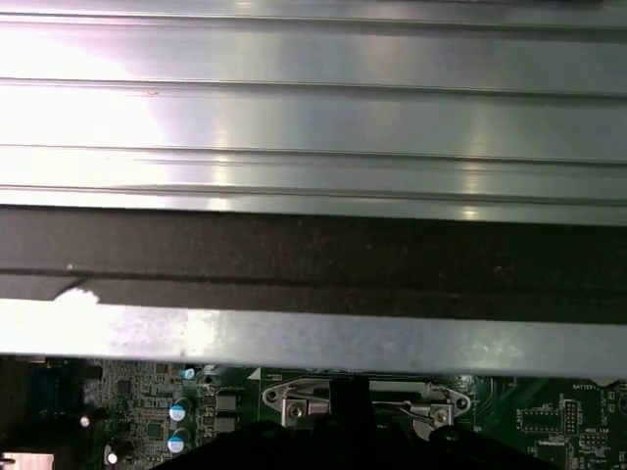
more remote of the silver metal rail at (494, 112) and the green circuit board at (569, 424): the silver metal rail
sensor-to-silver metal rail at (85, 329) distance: 4.7 cm
